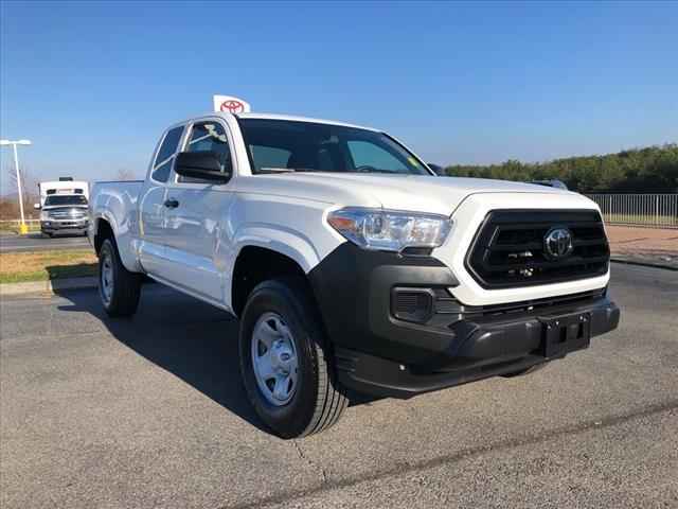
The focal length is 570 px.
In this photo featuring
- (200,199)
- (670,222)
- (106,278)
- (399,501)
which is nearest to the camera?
(399,501)

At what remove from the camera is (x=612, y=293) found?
7.98 meters

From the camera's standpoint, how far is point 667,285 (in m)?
8.61

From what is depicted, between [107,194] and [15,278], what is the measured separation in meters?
4.28

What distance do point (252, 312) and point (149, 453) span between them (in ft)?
3.20

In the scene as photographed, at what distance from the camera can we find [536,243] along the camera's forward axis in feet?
9.87

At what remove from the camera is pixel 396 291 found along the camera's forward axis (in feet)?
8.89

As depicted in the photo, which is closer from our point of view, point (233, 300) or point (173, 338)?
point (233, 300)

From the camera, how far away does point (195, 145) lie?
4.87 m

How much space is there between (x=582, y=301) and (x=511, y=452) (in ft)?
3.14

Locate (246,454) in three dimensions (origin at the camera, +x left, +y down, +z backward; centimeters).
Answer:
(51, 110, -314)

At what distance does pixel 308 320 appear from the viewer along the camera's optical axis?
121 inches

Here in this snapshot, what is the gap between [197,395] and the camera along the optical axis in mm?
4086

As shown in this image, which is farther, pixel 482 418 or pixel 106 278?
pixel 106 278

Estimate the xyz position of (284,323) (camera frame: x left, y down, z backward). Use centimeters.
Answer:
(32, 41, -334)

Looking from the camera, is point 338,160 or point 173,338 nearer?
point 338,160

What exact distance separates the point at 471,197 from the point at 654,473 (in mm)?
1637

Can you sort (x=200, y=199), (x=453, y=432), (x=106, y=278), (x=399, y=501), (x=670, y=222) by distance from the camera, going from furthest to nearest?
(x=670, y=222) → (x=106, y=278) → (x=200, y=199) → (x=453, y=432) → (x=399, y=501)

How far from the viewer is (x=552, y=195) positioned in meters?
3.23

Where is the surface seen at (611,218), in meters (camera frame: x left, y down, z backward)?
(-11.17, -1.45, -23.44)

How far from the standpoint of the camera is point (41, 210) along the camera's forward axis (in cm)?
2408

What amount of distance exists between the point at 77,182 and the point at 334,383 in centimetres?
3017

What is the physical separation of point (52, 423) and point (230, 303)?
133cm
